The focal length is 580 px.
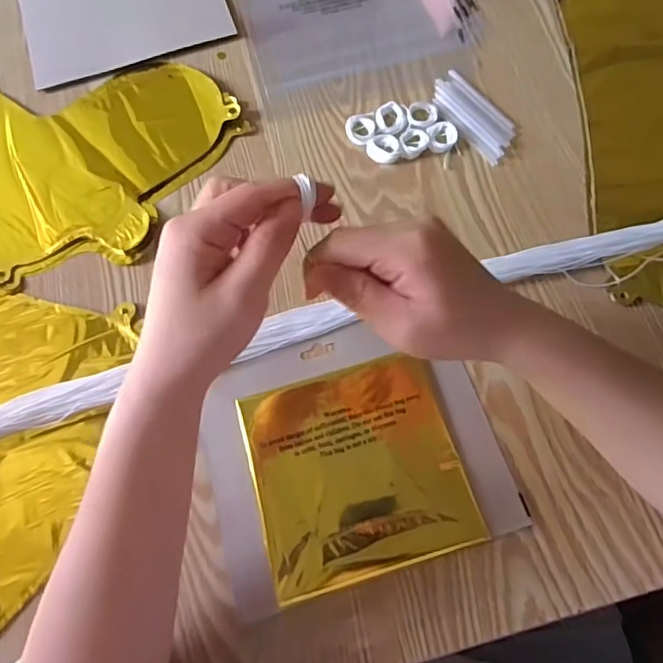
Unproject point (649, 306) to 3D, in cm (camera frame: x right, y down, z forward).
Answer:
(23.8, -2.2, 43.9)

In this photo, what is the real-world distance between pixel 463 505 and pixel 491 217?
0.220 meters

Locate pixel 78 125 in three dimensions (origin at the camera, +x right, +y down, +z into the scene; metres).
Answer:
(-0.229, -0.188, 0.496)

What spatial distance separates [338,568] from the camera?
39.5cm

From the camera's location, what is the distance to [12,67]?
0.518m

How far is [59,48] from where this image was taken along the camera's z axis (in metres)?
0.529

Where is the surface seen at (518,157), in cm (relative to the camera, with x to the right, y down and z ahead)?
(15.9, -15.0, 47.9)

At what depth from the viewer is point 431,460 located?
41.1cm

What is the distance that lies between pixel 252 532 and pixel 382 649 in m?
0.106

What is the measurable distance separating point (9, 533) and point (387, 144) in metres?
0.400

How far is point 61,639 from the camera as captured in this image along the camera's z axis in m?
0.294

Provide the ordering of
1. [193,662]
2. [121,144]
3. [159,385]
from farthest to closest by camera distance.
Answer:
[121,144] > [193,662] > [159,385]

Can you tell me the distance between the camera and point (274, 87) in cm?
50.5

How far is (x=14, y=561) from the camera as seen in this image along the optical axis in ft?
1.317

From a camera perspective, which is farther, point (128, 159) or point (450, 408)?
point (128, 159)

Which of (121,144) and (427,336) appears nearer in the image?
(427,336)

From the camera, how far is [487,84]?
50.0 centimetres

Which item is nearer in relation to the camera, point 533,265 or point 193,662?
point 193,662

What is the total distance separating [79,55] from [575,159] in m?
0.475

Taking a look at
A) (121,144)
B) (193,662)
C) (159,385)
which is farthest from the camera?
(121,144)

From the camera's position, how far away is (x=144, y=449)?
274mm

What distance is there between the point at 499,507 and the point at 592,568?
6.5cm

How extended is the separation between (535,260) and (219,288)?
0.282 metres
